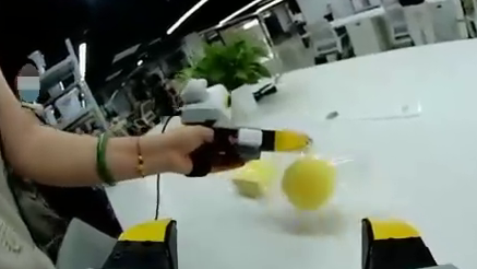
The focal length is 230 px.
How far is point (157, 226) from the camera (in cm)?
9.5
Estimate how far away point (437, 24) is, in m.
2.08
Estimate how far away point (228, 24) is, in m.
5.69
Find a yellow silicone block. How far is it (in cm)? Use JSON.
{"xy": [252, 179], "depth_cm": 45.3}
